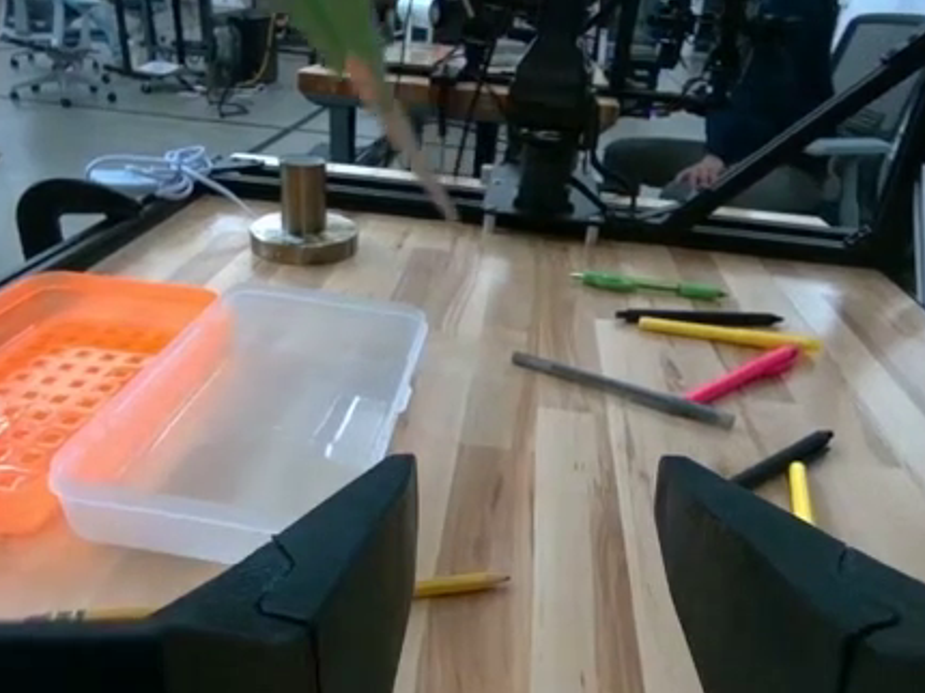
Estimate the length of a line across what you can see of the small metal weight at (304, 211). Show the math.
Actual span ≈ 8.8 cm
Opposite edges: (304, 158), (304, 263)
Span in the image = 263 − 158 = 105 px
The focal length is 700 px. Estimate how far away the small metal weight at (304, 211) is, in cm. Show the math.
Depth = focal length × actual span ÷ span in the image = 700 × 8.8 ÷ 105 = 58.7 cm
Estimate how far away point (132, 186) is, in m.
0.64
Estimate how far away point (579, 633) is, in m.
0.29
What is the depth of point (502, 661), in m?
0.27
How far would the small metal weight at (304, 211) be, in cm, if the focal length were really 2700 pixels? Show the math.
Depth = focal length × actual span ÷ span in the image = 2700 × 8.8 ÷ 105 = 226.3 cm
